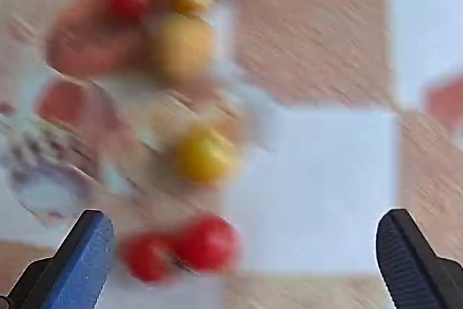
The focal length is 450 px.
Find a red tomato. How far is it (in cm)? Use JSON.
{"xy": [208, 244], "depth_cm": 15.0}
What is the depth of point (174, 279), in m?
0.166
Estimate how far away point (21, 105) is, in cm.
19.3
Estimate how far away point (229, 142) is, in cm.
17.4
